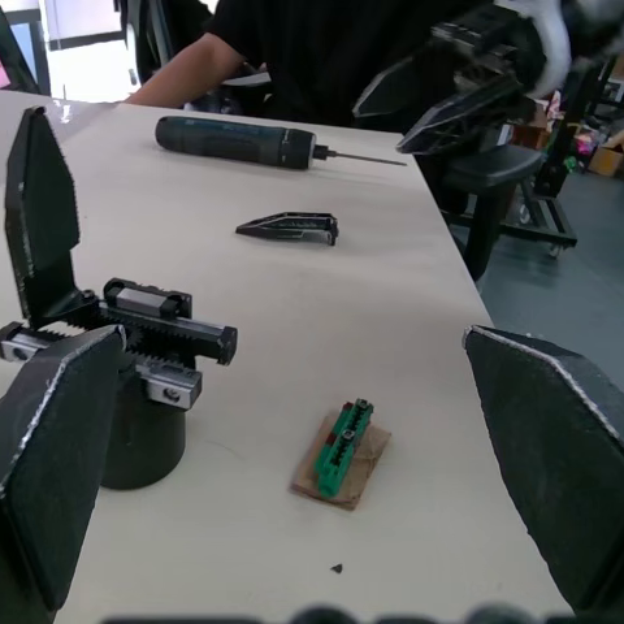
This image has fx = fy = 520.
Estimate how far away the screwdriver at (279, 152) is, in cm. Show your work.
Actual span ≈ 4.1 cm
Edge pixels: (277, 167), (283, 127)
Span in the image = √((283 − 277)² + (167 − 127)²) = 40 px
Depth = focal length × actual span ÷ span in the image = 520 × 4.1 ÷ 40 = 53.3 cm
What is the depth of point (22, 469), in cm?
6.1
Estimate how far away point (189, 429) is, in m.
0.242
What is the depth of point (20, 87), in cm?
101.2
